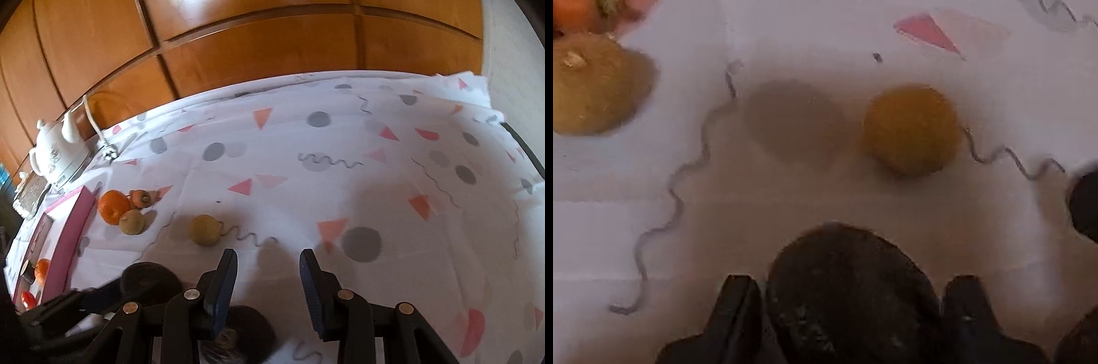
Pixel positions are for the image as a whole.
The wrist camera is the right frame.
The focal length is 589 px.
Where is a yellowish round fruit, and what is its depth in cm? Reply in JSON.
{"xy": [912, 129], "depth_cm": 15.8}
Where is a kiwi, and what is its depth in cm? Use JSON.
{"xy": [588, 84], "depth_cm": 12.9}
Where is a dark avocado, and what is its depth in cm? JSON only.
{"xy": [859, 336], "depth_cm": 9.7}
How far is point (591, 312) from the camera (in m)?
0.113
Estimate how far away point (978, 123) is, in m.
0.190
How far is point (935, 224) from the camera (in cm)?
15.9
